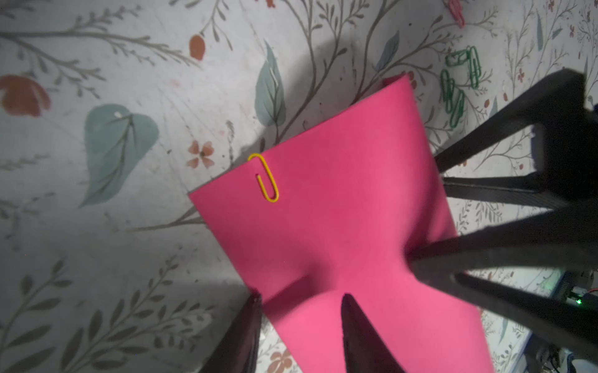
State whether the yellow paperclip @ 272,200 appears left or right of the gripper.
left
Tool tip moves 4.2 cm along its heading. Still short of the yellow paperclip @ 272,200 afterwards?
No
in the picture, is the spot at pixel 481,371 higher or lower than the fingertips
Lower
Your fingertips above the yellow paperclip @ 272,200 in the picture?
No
